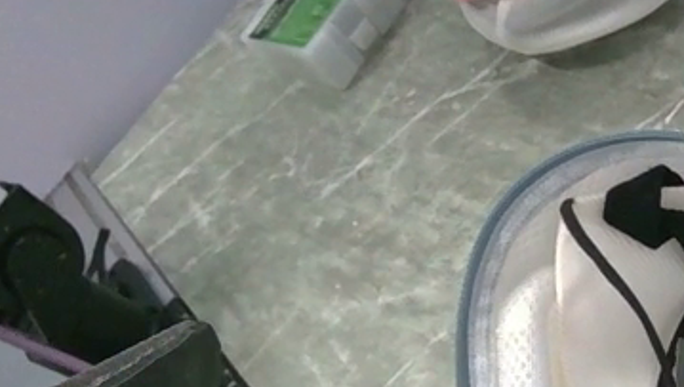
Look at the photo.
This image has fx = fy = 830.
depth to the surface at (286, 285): 54.4 cm
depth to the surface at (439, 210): 48.8 cm
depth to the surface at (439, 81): 55.7 cm
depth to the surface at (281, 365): 50.6 cm
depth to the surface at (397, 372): 44.1 cm
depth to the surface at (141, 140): 79.1 cm
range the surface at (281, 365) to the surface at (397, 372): 9.2 cm
